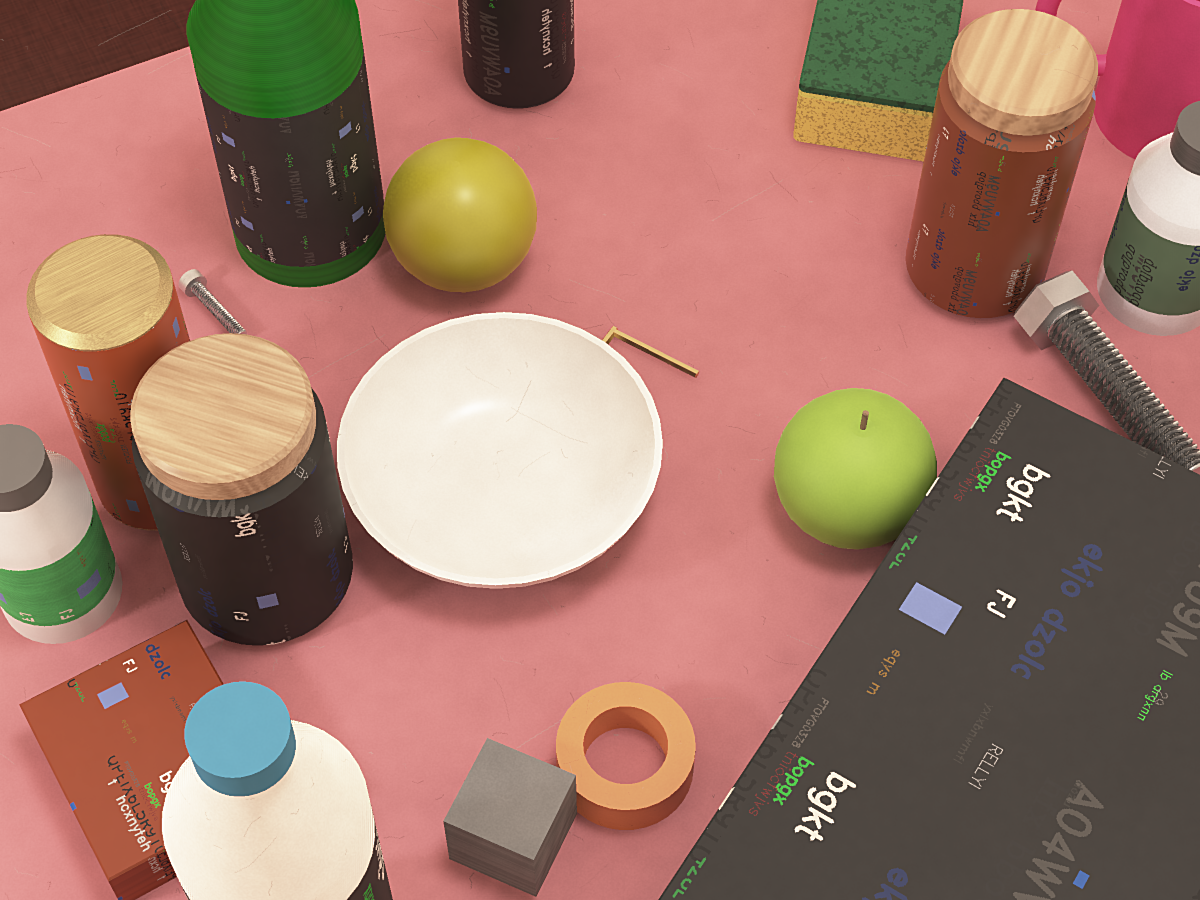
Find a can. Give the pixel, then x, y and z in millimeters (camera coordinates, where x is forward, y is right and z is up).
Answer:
(106, 350), at (743, -177, 36)

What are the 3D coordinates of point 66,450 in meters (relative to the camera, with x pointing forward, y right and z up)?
(0.873, -0.225, 0.000)

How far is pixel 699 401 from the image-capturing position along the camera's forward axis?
0.89 m

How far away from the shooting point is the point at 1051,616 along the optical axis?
0.77 m

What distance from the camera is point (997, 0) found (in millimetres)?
1017

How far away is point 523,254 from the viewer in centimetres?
89.3

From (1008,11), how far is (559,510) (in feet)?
0.89

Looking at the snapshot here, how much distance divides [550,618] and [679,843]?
108 mm

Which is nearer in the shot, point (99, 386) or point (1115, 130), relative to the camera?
point (99, 386)

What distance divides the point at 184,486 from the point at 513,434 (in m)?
0.18

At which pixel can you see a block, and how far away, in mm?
(511, 816), 745 mm

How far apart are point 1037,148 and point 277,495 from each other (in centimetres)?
32.5

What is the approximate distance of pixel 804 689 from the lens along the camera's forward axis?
2.473 feet

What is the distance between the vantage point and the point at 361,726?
80.4 centimetres

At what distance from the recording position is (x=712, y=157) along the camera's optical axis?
962mm

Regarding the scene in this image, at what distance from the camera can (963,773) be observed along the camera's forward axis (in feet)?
2.41

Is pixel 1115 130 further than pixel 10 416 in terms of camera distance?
Yes

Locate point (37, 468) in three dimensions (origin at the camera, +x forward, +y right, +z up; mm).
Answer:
(751, -204, -7)

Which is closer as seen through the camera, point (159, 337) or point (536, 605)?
point (159, 337)
